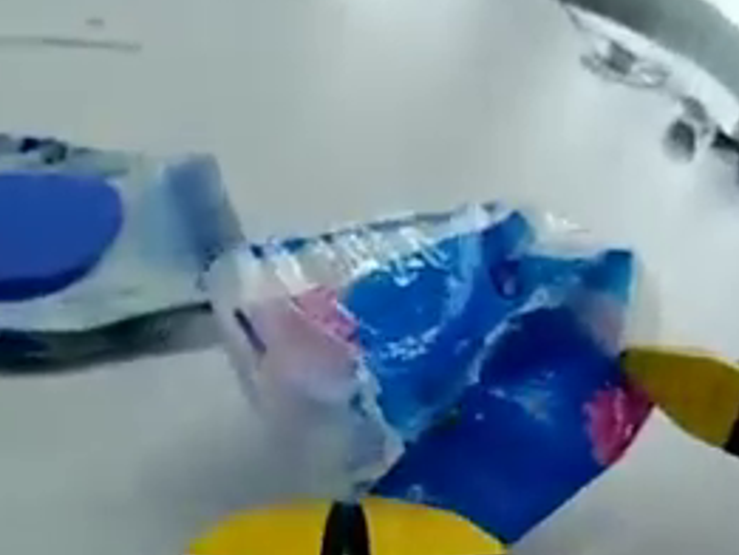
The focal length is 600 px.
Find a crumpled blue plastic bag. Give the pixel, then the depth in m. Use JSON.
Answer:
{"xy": [454, 369], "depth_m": 0.156}

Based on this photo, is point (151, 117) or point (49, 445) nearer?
point (49, 445)

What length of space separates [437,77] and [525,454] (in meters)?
0.439

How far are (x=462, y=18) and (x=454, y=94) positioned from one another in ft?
0.930

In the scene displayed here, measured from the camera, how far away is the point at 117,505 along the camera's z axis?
17.5cm

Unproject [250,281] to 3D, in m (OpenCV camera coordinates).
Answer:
(-0.028, 0.001, 0.140)

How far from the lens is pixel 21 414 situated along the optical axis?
18.1 centimetres

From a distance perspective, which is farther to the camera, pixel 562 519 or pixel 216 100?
pixel 216 100

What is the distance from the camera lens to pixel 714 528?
10.41 inches

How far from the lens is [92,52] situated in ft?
1.173

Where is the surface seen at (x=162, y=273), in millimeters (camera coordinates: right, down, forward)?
(-84, -1, 235)

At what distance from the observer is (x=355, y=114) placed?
42.3 cm

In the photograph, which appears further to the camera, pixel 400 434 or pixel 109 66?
pixel 109 66

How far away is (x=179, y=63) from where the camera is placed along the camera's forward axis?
387mm

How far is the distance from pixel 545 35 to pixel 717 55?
1.561m

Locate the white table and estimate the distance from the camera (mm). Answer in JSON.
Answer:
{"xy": [213, 1], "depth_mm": 491}

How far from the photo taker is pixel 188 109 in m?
0.349

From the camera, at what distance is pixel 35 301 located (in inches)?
8.05

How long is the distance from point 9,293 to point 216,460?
0.332 feet
